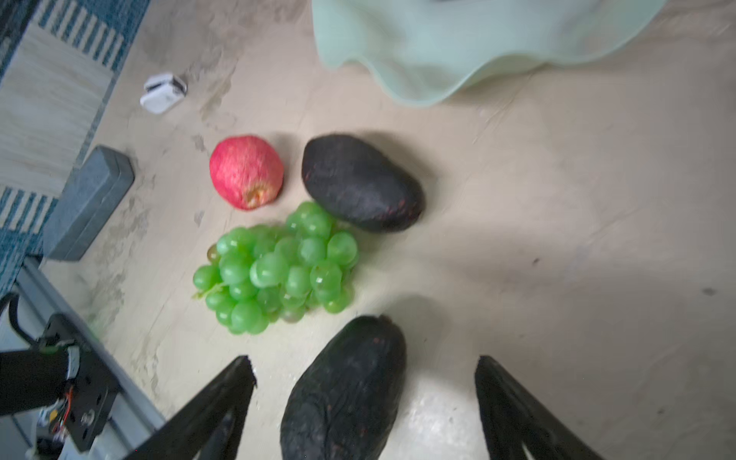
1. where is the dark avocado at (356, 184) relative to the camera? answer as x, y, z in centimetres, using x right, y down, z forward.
(-0.4, -2.3, 15.4)
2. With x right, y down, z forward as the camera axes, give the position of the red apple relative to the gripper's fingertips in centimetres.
(-9.1, -9.4, 10.8)
